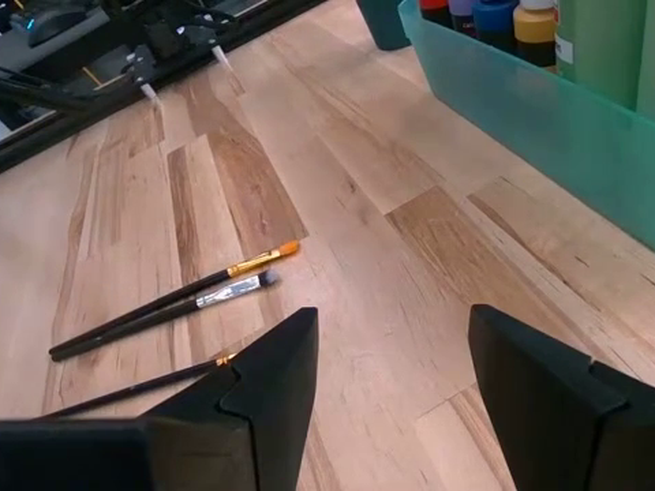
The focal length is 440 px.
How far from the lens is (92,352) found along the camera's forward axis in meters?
0.282

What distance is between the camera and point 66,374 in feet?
0.908

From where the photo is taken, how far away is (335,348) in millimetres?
211

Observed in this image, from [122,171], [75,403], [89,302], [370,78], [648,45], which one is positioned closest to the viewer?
[648,45]

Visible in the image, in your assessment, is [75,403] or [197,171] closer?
[75,403]

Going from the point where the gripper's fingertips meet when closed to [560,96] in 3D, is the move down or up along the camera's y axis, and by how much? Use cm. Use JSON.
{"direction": "up", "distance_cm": 8.2}

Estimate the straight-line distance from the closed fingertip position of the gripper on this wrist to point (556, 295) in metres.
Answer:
0.111

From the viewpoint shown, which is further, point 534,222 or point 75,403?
point 75,403

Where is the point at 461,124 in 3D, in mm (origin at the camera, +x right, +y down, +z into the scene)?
(93, -83, 296)

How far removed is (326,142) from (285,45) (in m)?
0.272

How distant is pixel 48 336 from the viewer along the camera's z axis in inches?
12.28

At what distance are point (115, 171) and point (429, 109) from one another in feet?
1.099

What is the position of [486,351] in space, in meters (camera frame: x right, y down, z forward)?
(0.034, 0.022, 0.091)

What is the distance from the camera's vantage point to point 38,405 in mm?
267

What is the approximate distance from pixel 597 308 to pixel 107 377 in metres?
0.257

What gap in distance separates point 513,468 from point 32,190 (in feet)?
1.952

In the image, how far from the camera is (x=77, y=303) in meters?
0.328

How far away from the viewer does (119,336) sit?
0.924ft

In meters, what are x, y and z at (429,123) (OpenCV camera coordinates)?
(0.074, -0.088, 0.313)

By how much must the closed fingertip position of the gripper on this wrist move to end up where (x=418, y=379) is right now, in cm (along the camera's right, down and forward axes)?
(2.0, 3.8, 7.5)

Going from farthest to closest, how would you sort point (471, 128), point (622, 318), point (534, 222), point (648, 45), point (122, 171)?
point (122, 171) → point (471, 128) → point (534, 222) → point (622, 318) → point (648, 45)

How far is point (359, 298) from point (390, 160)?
0.115 meters

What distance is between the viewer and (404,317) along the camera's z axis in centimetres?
20.8

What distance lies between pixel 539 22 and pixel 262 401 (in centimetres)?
21.5

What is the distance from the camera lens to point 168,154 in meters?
0.453

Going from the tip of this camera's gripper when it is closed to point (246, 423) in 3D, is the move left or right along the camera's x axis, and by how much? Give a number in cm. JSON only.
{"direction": "left", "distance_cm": 2.9}

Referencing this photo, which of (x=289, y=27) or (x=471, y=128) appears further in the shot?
(x=289, y=27)
